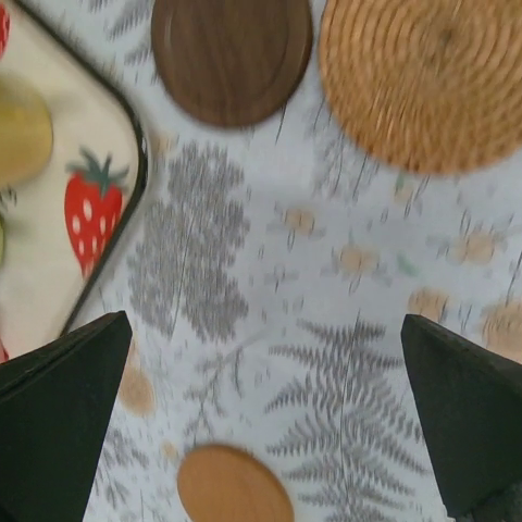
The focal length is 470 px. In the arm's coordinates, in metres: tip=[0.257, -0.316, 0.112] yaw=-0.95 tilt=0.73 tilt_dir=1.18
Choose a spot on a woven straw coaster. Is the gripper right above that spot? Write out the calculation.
Woven straw coaster: pixel (449, 73)
Spot straight below the gripper: (353, 254)
Offset right in the picture ≈ 0.039 m
Offset up in the picture ≈ 0.083 m
Picture right, in the arm's axes = (cos(yaw), sin(yaw)) = (cos(-0.95), sin(-0.95)) = (0.582, -0.813)
Picture up, in the arm's axes = (-sin(yaw), cos(yaw)) = (0.813, 0.582)
Move = offset right × picture right + offset up × picture up = 0.039 × (0.582, -0.813) + 0.083 × (0.813, 0.582) = (0.090, 0.017) m
New position = tip + move = (0.257, -0.316) + (0.090, 0.017) = (0.347, -0.299) m
Length of the move = √(0.090² + 0.017²) = 0.092 m
Lined up (within 0.02 m)? 0.092 ≥ 0.02, so no
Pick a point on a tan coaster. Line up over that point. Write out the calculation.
Tan coaster: pixel (232, 492)
Spot straight below the gripper: (353, 254)
Offset right in the picture ≈ -0.077 m
Offset up in the picture ≈ -0.178 m
Picture right, in the arm's axes = (cos(yaw), sin(yaw)) = (cos(-0.95), sin(-0.95)) = (0.582, -0.813)
Picture up, in the arm's axes = (-sin(yaw), cos(yaw)) = (0.813, 0.582)
Move = offset right × picture right + offset up × picture up = -0.077 × (0.582, -0.813) + (-0.178) × (0.813, 0.582) = (-0.190, -0.041) m
New position = tip + move = (0.257, -0.316) + (-0.190, -0.041) = (0.067, -0.357) m
Length of the move = √((-0.190)² + (-0.041)²) = 0.194 m
Lined up before the move (within 0.02 m)? 0.194 ≥ 0.02, so no
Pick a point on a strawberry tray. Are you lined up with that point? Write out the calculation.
Strawberry tray: pixel (67, 211)
Spot straight below the gripper: (353, 254)
Offset right in the picture ≈ -0.195 m
Offset up in the picture ≈ 0.009 m
Picture right, in the arm's axes = (cos(yaw), sin(yaw)) = (cos(-0.95), sin(-0.95)) = (0.582, -0.813)
Picture up, in the arm's axes = (-sin(yaw), cos(yaw)) = (0.813, 0.582)
Move = offset right × picture right + offset up × picture up = -0.195 × (0.582, -0.813) + 0.009 × (0.813, 0.582) = (-0.106, 0.164) m
New position = tip + move = (0.257, -0.316) + (-0.106, 0.164) = (0.151, -0.152) m
Length of the move = √((-0.106)² + 0.164²) = 0.195 m
Lined up (within 0.02 m)? 0.195 ≥ 0.02, so no
